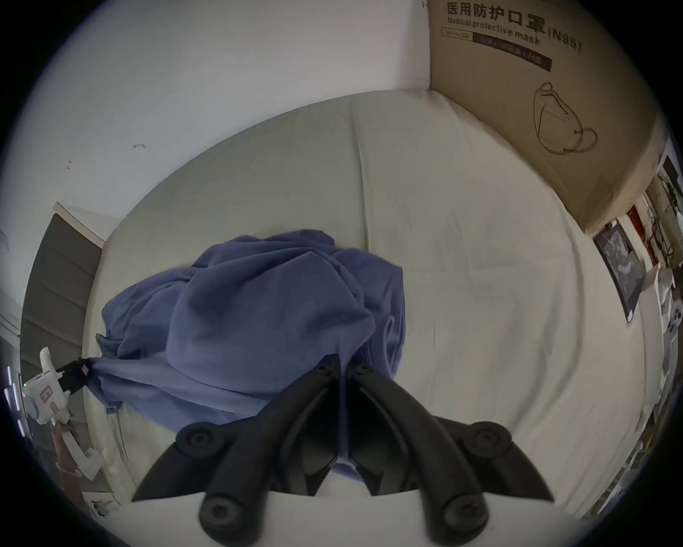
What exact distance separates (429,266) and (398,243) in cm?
3.8

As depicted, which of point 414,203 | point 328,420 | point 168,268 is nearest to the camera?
point 328,420

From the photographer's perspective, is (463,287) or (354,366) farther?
(463,287)

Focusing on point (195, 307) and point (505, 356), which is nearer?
point (505, 356)

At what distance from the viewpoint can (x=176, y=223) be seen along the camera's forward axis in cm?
30.0

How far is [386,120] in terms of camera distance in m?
0.31

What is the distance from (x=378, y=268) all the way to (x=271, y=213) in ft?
0.53

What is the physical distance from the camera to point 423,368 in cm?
14.6

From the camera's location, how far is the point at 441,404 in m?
0.13

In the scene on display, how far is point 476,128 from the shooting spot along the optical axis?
10.79 inches

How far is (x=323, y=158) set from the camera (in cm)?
27.8

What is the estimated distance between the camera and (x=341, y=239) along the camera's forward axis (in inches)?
8.23

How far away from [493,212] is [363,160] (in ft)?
0.62

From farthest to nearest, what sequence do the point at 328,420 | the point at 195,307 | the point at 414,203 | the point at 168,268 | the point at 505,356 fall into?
the point at 168,268 → the point at 414,203 → the point at 195,307 → the point at 505,356 → the point at 328,420

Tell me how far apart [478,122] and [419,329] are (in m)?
0.45

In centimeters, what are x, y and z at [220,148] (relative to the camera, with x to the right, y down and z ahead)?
(-31.7, -32.8, 40.1)

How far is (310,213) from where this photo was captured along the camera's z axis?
233 millimetres

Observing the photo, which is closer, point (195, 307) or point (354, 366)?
point (354, 366)

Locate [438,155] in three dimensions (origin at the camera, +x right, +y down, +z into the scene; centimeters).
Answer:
(14.3, -17.5, 24.5)

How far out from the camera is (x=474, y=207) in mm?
198

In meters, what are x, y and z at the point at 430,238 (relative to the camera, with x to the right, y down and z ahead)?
(0.092, -0.037, 0.192)

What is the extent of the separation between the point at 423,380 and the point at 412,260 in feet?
0.36

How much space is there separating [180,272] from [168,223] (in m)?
0.21
